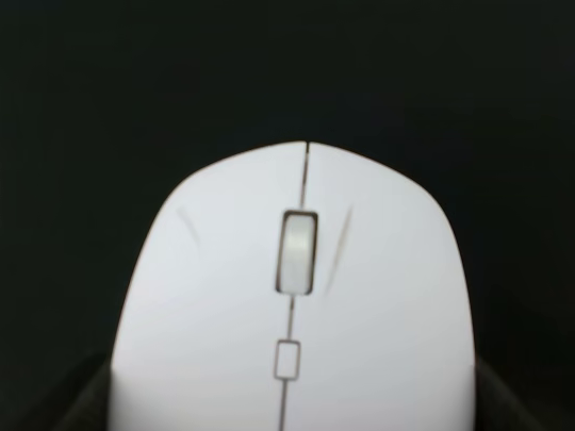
I'd like to know which is nearer the camera: the point at column 2, row 151 or the point at column 405, row 354. Answer: point at column 405, row 354
I'd like to know which is nearer the camera: the point at column 121, row 176 or the point at column 371, row 317. Answer: point at column 371, row 317
I'd like to know which is nearer the camera: the point at column 347, row 28 or the point at column 178, row 257. Answer: point at column 178, row 257
I want to know how far the point at column 513, row 16 is from the camera. I need it in cm. Just the number. Answer: 17.9
What's the length of the vector from the point at column 347, row 28 to the point at column 371, row 317? I need it in cm. Just the number. Answer: 9.7
Measure the point at column 2, row 151 to the point at column 121, row 176, straight line. I need it in cm. Just the number. Answer: 3.3
Report the point-to-point distance between the point at column 513, row 16 and the point at column 405, row 354. I need it in cm. Just the number. Answer: 11.2
